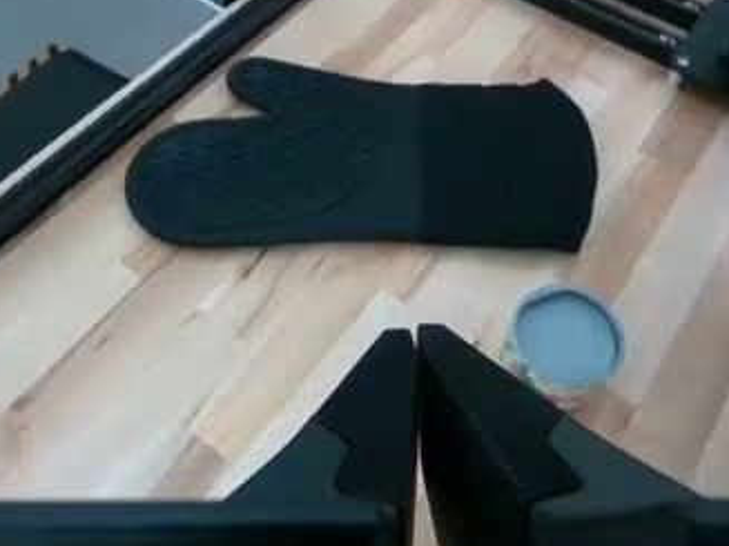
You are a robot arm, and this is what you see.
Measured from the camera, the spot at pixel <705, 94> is sixty centimetres away.
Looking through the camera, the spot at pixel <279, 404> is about forty-five centimetres away.
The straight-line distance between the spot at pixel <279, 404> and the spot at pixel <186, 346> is seven centimetres.
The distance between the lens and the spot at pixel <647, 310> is forty-nine centimetres.
